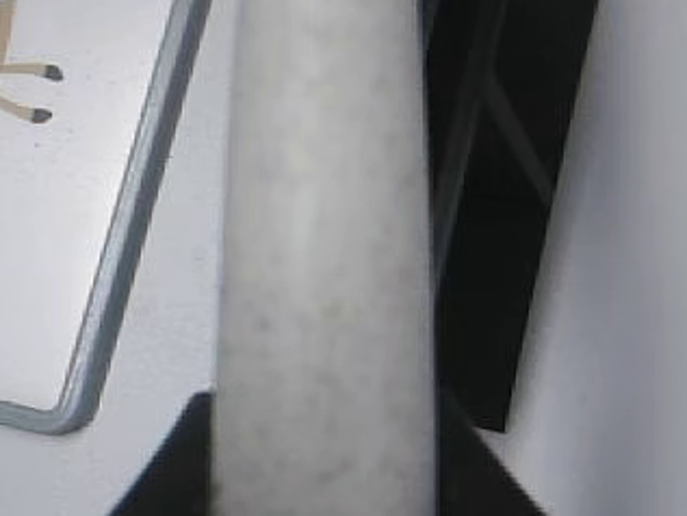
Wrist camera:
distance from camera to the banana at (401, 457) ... not in frame
